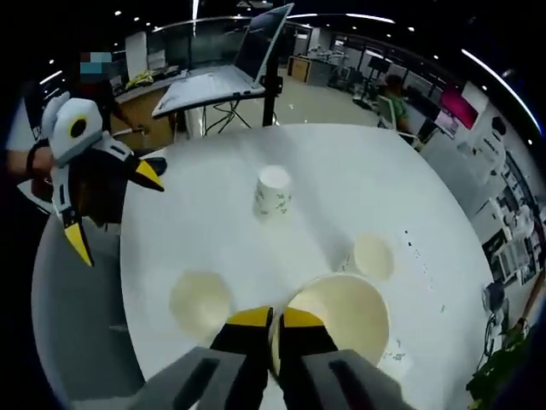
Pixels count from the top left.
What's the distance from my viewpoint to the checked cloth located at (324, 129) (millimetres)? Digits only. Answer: not visible
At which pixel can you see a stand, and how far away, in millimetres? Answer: (270, 98), 496 millimeters
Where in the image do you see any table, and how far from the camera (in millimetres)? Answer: (196, 213), 321 millimeters
